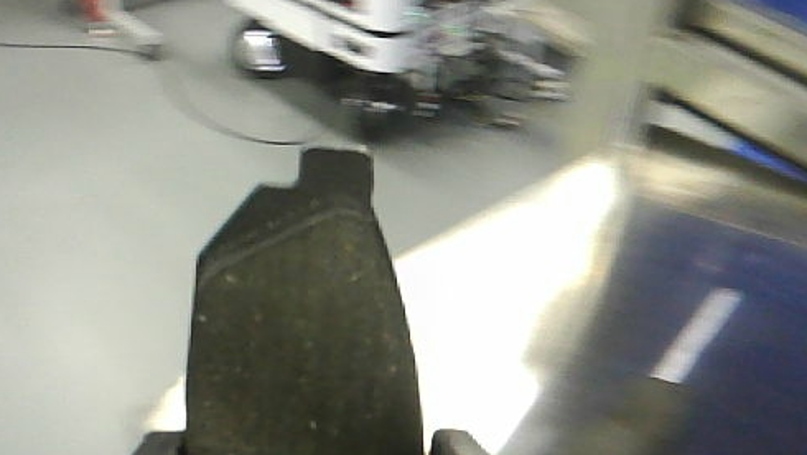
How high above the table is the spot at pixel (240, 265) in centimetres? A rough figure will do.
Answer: 25 centimetres
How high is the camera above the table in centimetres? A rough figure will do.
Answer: 32 centimetres
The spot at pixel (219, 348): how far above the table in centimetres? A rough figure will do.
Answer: 24 centimetres
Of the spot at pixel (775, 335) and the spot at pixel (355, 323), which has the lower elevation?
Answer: the spot at pixel (775, 335)
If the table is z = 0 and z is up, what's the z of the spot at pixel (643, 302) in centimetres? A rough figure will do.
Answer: 0 centimetres
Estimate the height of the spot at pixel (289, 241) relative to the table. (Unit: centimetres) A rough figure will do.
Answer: 25 centimetres
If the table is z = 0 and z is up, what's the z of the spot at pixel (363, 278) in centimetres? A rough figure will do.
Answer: 25 centimetres
